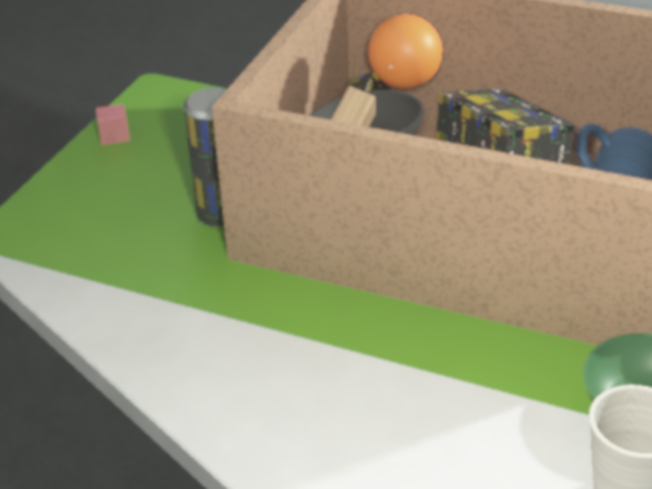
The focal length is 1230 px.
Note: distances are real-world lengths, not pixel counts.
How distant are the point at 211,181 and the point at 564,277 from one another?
0.35m

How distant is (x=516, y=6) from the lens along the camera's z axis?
1223 mm

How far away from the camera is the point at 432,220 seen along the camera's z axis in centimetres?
105.3

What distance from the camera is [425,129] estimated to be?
52.72 inches

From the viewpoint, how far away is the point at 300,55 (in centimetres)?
120.2

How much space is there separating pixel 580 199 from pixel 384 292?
0.22 metres

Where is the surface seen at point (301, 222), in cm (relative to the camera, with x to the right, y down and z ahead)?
(-2.2, -2.0, 111.2)

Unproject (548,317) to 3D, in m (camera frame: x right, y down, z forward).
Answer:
(0.193, 0.063, 1.067)

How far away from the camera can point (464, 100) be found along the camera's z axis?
44.05 inches

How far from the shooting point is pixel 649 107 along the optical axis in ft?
4.05

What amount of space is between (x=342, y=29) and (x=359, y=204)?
0.979 ft

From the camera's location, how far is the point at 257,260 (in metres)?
1.16

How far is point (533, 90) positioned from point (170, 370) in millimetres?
488

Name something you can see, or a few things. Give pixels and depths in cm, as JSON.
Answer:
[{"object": "cup", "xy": [640, 431], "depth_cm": 92.6}, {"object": "block", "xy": [112, 124], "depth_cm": 132.7}]

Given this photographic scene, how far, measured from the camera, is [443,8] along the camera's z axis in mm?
1256

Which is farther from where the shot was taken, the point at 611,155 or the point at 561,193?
the point at 611,155
